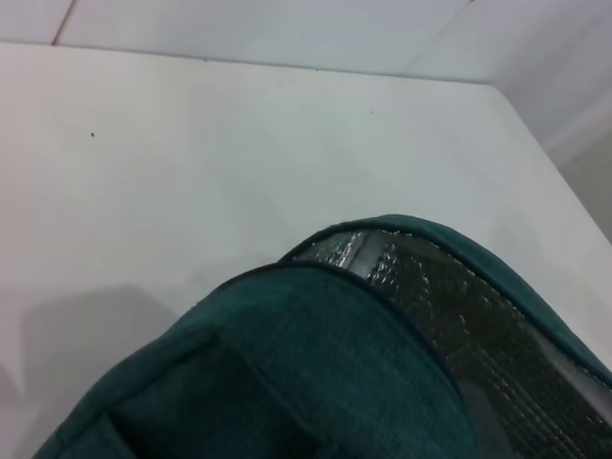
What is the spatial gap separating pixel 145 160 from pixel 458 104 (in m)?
0.456

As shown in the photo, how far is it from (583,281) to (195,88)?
0.468 metres

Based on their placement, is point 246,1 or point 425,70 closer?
point 246,1

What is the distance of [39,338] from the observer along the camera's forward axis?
29.1cm

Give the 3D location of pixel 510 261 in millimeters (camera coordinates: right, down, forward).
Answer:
(194, 31, 618)

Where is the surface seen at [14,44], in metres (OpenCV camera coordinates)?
(-0.169, -0.107, 0.377)

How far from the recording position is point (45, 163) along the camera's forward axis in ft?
1.136

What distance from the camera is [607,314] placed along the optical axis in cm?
68.3

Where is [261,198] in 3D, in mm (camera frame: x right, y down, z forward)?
(-31, -22, 443)

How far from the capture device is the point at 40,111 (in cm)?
36.3

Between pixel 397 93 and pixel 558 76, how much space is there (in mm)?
418

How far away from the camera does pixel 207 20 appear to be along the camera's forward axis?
1.465ft

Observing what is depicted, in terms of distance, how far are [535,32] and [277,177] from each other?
0.456 m

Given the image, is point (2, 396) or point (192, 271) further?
point (192, 271)

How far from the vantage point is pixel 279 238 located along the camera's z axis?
0.432 meters

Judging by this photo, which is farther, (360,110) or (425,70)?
(425,70)

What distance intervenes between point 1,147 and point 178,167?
0.106 m

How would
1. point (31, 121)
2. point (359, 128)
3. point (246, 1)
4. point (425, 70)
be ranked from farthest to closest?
point (425, 70) → point (359, 128) → point (246, 1) → point (31, 121)

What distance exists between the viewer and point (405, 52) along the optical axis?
642mm

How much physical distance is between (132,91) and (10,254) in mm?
155

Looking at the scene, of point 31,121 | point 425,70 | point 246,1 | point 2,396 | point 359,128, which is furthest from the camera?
point 425,70

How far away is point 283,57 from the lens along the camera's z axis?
0.538 meters

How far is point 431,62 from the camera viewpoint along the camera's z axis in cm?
69.6
